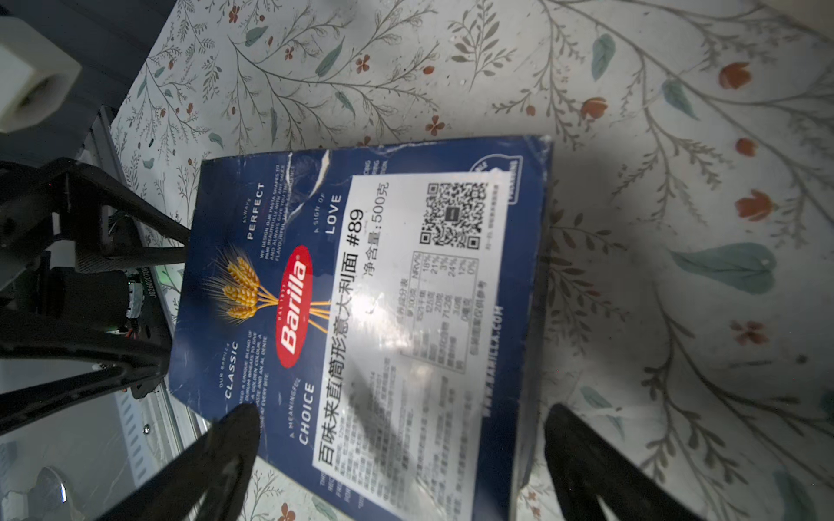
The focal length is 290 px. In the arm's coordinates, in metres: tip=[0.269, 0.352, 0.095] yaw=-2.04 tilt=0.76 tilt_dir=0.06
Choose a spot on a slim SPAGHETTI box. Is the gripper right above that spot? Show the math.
Slim SPAGHETTI box: at (363, 306)
Spot straight below the gripper: (409, 412)
Error right in the picture ≈ -0.019 m
Error up in the picture ≈ 0.034 m
Picture right, in the arm's axes = (cos(yaw), sin(yaw)) = (cos(-2.04), sin(-2.04)) = (-0.452, -0.892)
Picture up, in the arm's axes = (-sin(yaw), cos(yaw)) = (0.892, -0.452)
Move = error right · picture right + error up · picture up = -0.019 · (-0.452, -0.892) + 0.034 · (0.892, -0.452) = (0.039, 0.002) m
Target = tip + move = (0.269, 0.352) + (0.039, 0.002) = (0.308, 0.354) m
Length of the move = √(0.039² + 0.002²) = 0.039 m
Lined up (within 0.02 m)? 0.039 ≥ 0.02, so no
